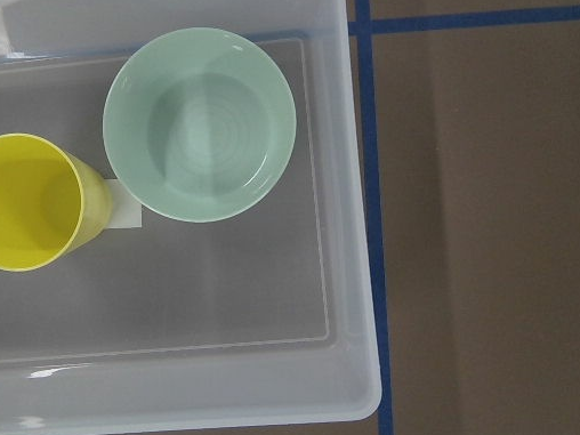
The pale green bowl at (201, 118) is roughly 11.9cm across.
The yellow cup at (29, 203) lies at roughly 35.9cm from the camera.
